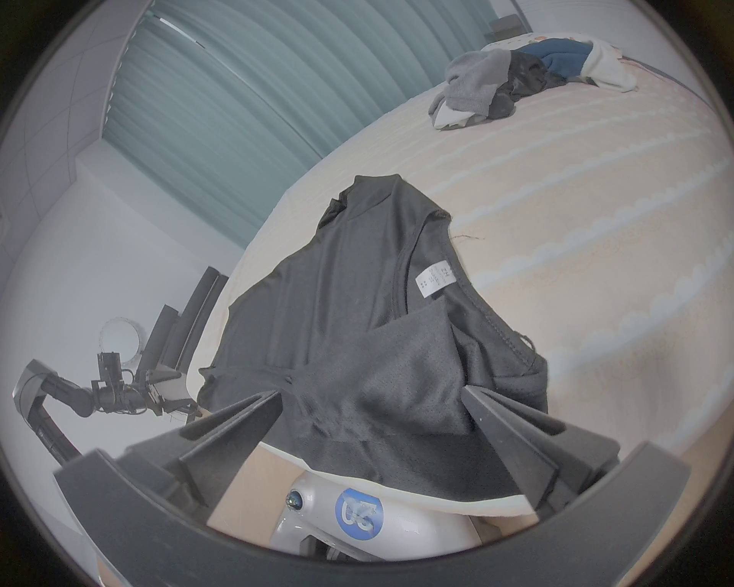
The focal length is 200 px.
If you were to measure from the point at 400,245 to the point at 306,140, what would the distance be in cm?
170.5

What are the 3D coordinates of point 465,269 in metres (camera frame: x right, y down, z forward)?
(0.083, -0.020, 0.156)

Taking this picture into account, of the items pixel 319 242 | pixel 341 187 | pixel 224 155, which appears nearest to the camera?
pixel 319 242

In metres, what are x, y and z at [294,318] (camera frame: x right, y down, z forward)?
(-0.106, 0.036, 0.279)

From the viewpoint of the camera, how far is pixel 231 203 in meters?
1.877

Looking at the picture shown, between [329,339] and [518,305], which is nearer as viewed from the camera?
[518,305]

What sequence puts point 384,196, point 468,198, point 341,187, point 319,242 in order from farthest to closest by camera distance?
point 341,187
point 319,242
point 384,196
point 468,198

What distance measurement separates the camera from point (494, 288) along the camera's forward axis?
0.133 meters

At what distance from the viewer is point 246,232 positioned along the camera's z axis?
224.7cm

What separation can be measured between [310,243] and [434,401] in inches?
13.70

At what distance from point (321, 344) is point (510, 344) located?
0.575ft

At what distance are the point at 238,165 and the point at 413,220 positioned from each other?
217.3cm

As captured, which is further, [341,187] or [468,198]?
[341,187]

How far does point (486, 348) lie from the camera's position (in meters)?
0.113

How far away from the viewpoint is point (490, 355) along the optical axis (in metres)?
0.109

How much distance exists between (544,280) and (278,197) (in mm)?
2218

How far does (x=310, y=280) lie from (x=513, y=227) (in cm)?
26.8

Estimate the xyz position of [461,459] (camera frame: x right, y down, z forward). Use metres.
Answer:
(0.053, 0.091, 0.084)

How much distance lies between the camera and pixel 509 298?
0.122 m

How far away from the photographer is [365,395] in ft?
0.410

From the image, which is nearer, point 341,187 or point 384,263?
point 384,263

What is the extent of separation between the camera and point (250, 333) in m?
0.369

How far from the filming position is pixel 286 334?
10.61 inches
